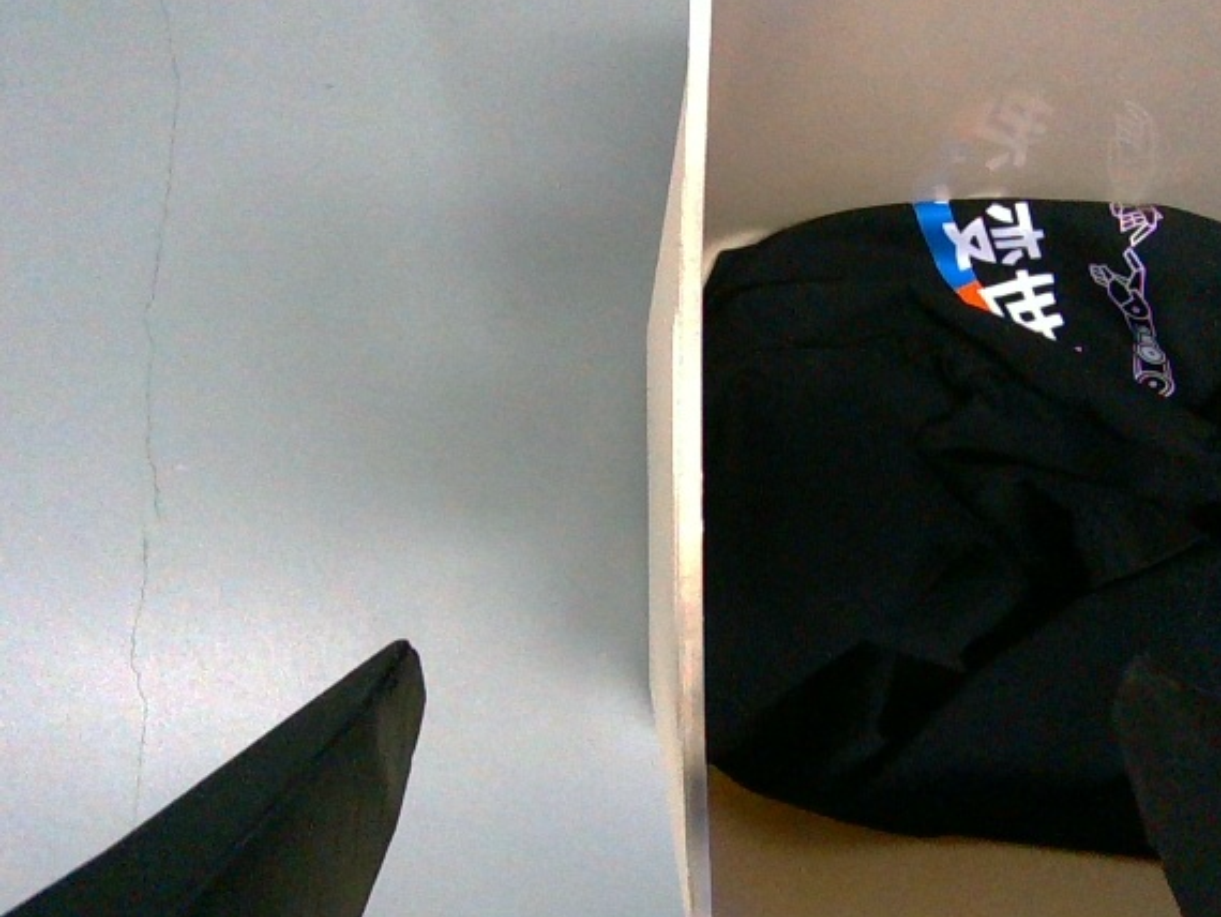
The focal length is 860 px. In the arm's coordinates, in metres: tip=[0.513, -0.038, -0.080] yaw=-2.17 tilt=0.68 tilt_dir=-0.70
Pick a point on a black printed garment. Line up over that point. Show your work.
Black printed garment: at (1031, 444)
Going straight down, the gripper lands at: (652, 655)
Offset right in the picture ≈ 0.136 m
Offset up in the picture ≈ 0.079 m
Picture right, in the arm's axes = (cos(yaw), sin(yaw)) = (cos(-2.17), sin(-2.17)) = (-0.564, -0.826)
Picture up, in the arm's axes = (-sin(yaw), cos(yaw)) = (0.826, -0.564)
Move = offset right * picture right + offset up * picture up = 0.136 * (-0.564, -0.826) + 0.079 * (0.826, -0.564) = (-0.011, -0.157) m
Target = tip + move = (0.513, -0.038) + (-0.011, -0.157) = (0.502, -0.195) m
Distance to move = sqrt((-0.011)^2 + (-0.157)^2) = 0.157 m
Lined up to begin with (within 0.02 m)? 0.157 >= 0.02, so no
